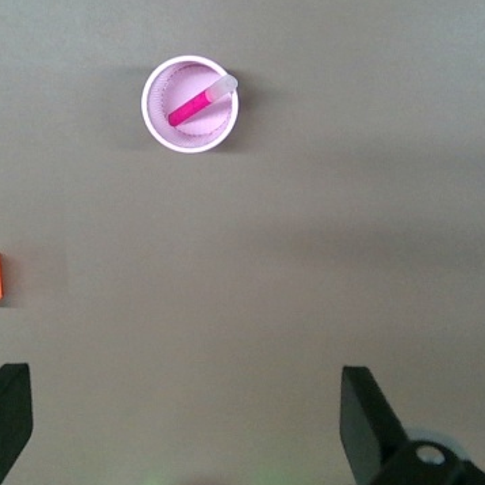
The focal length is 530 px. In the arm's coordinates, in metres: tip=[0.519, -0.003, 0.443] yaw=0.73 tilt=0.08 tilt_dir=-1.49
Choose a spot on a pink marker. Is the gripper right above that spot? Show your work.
Pink marker: at (223, 84)
Going straight down, the gripper lands at: (229, 191)
Error right in the picture ≈ 0.000 m
Error up in the picture ≈ 0.114 m
Picture right, in the arm's axes = (cos(yaw), sin(yaw)) = (cos(0.73), sin(0.73)) = (0.745, 0.667)
Picture up, in the arm's axes = (-sin(yaw), cos(yaw)) = (-0.667, 0.745)
Move = error right * picture right + error up * picture up = 0.000 * (0.745, 0.667) + 0.114 * (-0.667, 0.745) = (-0.076, 0.085) m
New position = tip + move = (0.519, -0.003) + (-0.076, 0.085) = (0.443, 0.082) m
Distance to move = sqrt((-0.076)^2 + 0.085^2) = 0.114 m
Lined up (within 0.02 m)? 0.114 >= 0.02, so no
